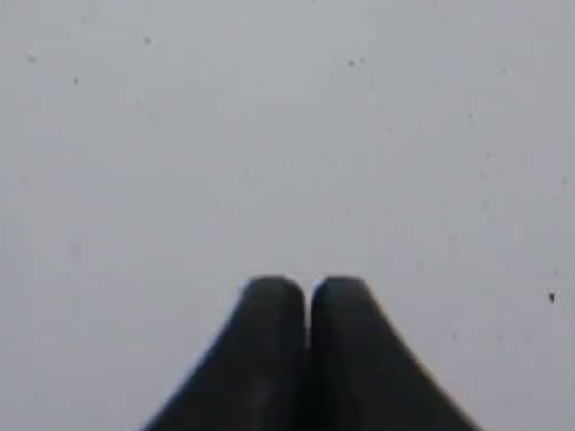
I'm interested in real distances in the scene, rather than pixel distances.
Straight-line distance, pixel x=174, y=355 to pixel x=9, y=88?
approximately 77 mm
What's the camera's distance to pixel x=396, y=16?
approximately 247 mm
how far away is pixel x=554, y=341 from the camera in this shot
approximately 259 mm
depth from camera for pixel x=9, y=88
approximately 256 mm
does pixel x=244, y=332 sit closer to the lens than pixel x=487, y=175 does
yes
